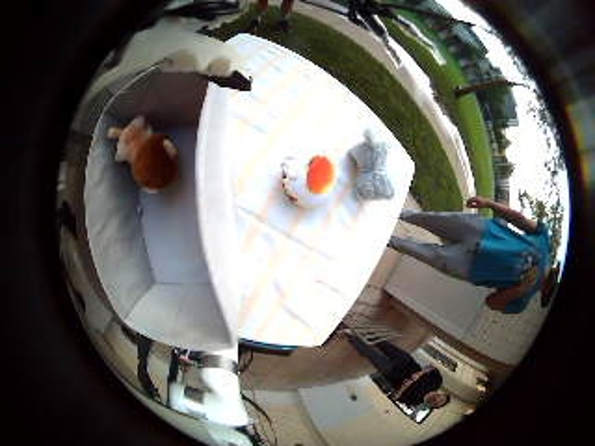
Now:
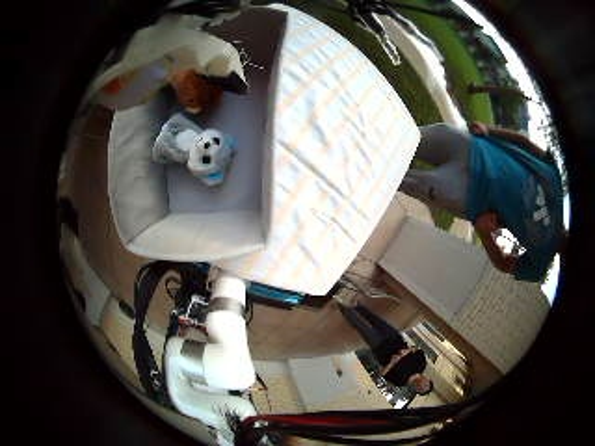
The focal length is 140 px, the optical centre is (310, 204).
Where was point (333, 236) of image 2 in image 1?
[321, 298]
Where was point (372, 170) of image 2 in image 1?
[360, 222]
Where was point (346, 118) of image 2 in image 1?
hidden
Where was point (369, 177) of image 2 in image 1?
[356, 231]
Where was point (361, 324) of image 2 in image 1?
[371, 352]
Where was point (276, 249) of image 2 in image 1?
[260, 315]
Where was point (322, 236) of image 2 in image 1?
[308, 300]
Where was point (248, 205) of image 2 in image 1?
hidden
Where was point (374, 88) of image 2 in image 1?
[356, 124]
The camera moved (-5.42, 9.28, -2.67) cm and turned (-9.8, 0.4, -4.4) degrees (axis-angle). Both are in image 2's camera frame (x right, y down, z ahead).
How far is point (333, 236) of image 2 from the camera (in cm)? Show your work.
Same point in image 1: (321, 298)
Lens distortion: too large to triangulate
Depth ≈ 37.6 cm
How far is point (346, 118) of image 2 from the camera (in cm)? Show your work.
Same point in image 1: hidden, so can't triangulate
Depth ≈ 30.5 cm
